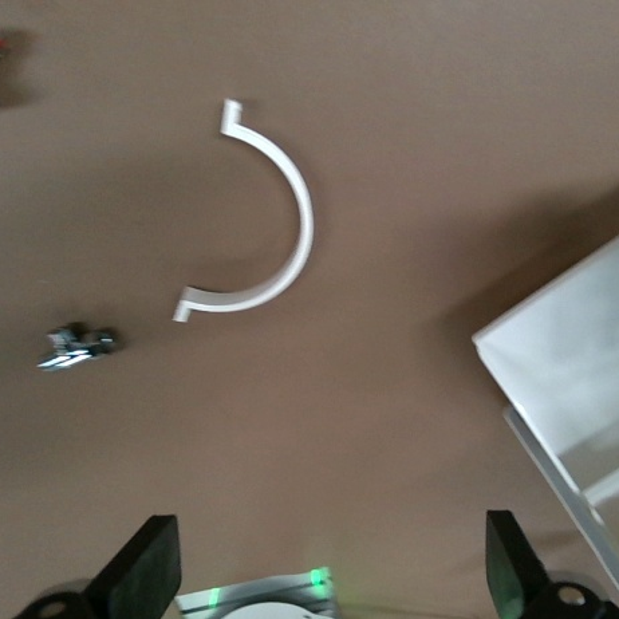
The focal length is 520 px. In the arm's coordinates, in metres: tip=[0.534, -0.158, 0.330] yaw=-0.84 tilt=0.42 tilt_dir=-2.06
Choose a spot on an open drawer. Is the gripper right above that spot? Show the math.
Open drawer: pixel (606, 362)
Going straight down, the gripper lands at: (296, 223)
Offset right in the picture: about 0.272 m
Offset up in the picture: about -0.124 m
Picture right, in the arm's axes = (cos(yaw), sin(yaw)) = (cos(-0.84), sin(-0.84)) = (0.667, -0.745)
Picture up, in the arm's axes = (-sin(yaw), cos(yaw)) = (0.745, 0.667)
Move = offset right * picture right + offset up * picture up = 0.272 * (0.667, -0.745) + (-0.124) * (0.745, 0.667) = (0.089, -0.285) m
Goal = tip + move = (0.534, -0.158) + (0.089, -0.285) = (0.623, -0.443) m
Length of the move = sqrt(0.089^2 + (-0.285)^2) = 0.299 m
Lined up (within 0.02 m)? 0.299 >= 0.02, so no
